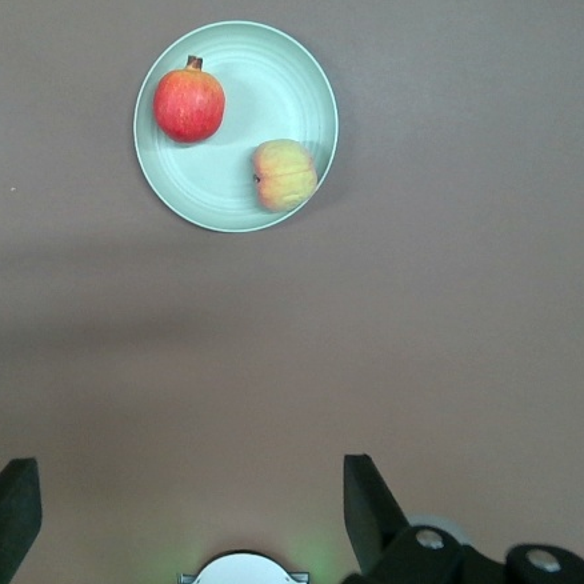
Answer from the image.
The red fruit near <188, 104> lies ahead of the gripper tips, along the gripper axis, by 35 centimetres.
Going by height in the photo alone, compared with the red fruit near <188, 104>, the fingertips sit lower.
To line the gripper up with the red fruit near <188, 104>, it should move 2 centimetres left and 18 centimetres up.
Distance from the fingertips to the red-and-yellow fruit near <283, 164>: 41 centimetres.
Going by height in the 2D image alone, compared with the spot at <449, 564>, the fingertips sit higher.
